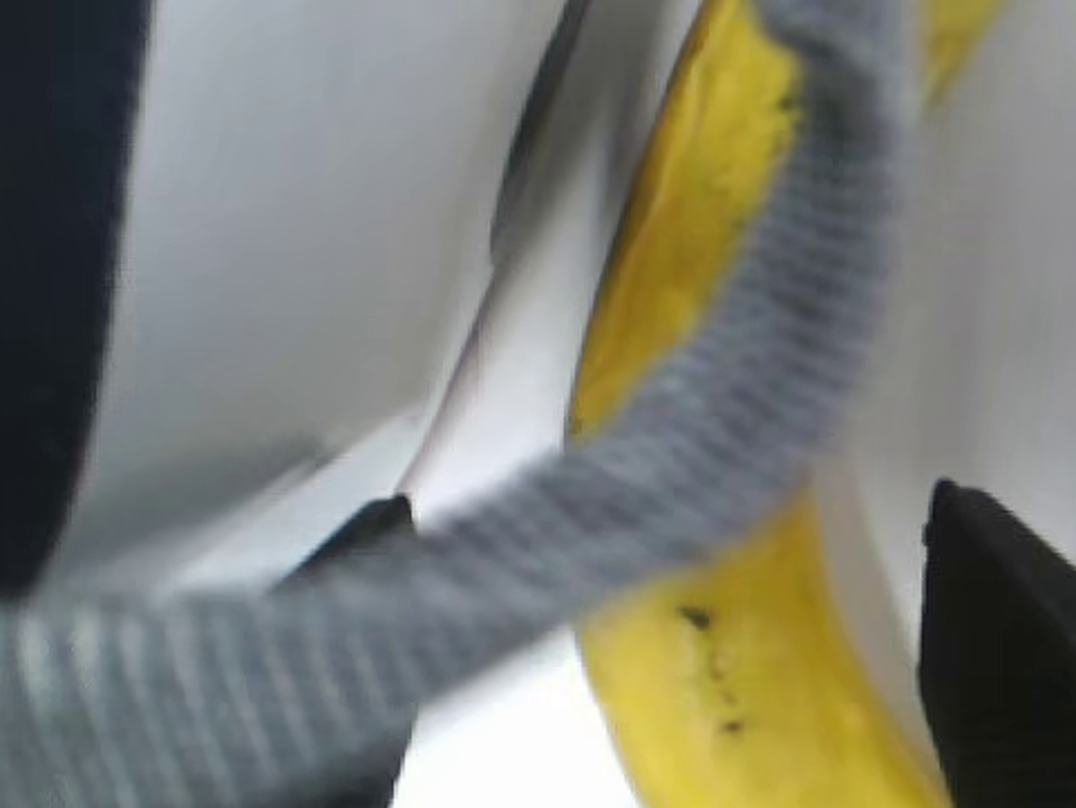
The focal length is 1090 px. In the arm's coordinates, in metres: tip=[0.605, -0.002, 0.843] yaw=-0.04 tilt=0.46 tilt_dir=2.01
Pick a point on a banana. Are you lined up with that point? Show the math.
Banana: at (739, 739)
Going straight down, the gripper lands at: (739, 488)
Gap right in the image ~ 0.004 m
Gap up in the image ~ -0.029 m
Image right, in the arm's axes = (cos(yaw), sin(yaw)) = (cos(-0.04), sin(-0.04)) = (0.999, -0.040)
Image up, in the arm's axes = (-sin(yaw), cos(yaw)) = (0.040, 0.999)
Move = gap right * image right + gap up * image up = 0.004 * (0.999, -0.040) + (-0.029) * (0.040, 0.999) = (0.003, -0.029) m
Goal = tip + move = (0.605, -0.002) + (0.003, -0.029) = (0.608, -0.031) m
Length of the move = sqrt(0.003**2 + (-0.029)**2) = 0.029 m
Lined up (within 0.02 m)? 0.029 >= 0.02, so no
